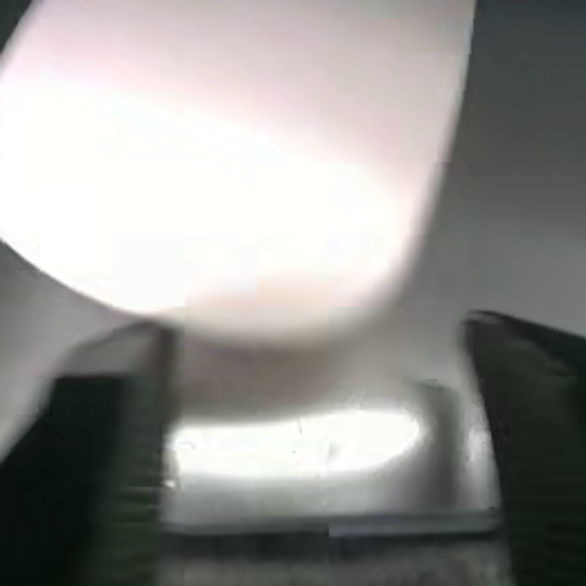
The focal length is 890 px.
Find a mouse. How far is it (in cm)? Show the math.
Position in the image: (224, 104)
Opposite edges: (11, 37), (446, 156)
Apparent span = sqrt((446 - 11)^2 + (156 - 37)^2) = 451 px
True span: about 5.3 cm
Depth = focal length * true span / apparent span = 890 * 5.3 / 451 = 10.5 cm
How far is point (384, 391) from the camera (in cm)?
11.6
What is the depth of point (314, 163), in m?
0.096
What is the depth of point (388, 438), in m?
0.116
